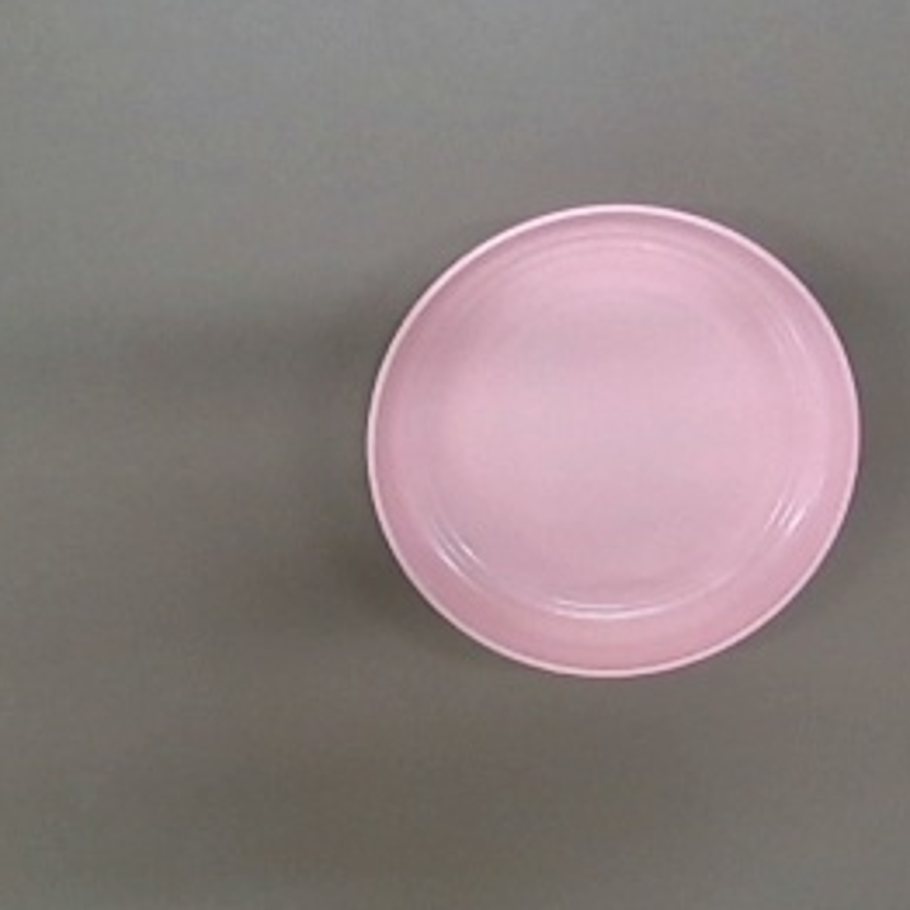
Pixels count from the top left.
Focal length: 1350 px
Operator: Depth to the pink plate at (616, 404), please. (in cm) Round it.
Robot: 56cm
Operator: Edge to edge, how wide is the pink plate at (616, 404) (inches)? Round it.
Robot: 8in
